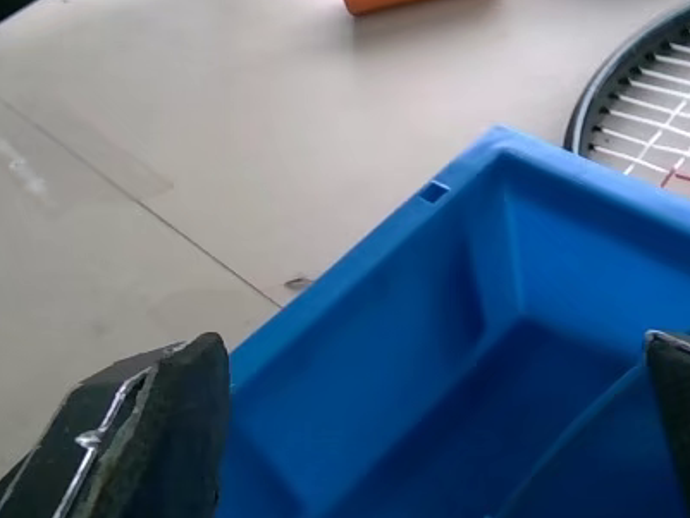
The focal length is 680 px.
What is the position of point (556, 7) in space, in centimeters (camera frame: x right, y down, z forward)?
(12.6, -14.9, 40.6)

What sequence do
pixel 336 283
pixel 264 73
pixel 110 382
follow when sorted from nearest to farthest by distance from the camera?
pixel 110 382
pixel 336 283
pixel 264 73

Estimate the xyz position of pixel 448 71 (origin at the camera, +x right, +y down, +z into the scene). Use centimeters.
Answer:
(6.0, -10.8, 39.4)

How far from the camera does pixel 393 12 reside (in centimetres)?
45.5

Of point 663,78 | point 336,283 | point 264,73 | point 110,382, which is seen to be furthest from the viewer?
point 264,73

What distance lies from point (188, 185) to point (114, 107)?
5.19 inches

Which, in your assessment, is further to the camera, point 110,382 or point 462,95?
point 462,95

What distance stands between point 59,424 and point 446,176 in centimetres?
15.9

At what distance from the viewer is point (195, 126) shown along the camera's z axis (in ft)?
1.424

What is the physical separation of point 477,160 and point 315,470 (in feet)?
0.357

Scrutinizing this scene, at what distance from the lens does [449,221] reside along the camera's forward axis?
0.683ft

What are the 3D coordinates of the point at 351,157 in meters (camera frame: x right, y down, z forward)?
(0.004, -0.054, 0.367)

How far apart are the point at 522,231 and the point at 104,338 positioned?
0.210 meters

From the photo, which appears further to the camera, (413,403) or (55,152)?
(55,152)

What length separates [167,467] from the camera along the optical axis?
0.232ft

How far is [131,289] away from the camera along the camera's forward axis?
0.348m

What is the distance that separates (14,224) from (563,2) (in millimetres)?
360

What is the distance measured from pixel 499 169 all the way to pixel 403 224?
0.037 meters

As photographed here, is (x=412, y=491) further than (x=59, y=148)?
No

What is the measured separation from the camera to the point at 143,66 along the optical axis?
1.678 feet

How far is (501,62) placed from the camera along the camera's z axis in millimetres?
385

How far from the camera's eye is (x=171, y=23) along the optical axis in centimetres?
54.9

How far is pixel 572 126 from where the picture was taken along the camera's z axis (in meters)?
0.309
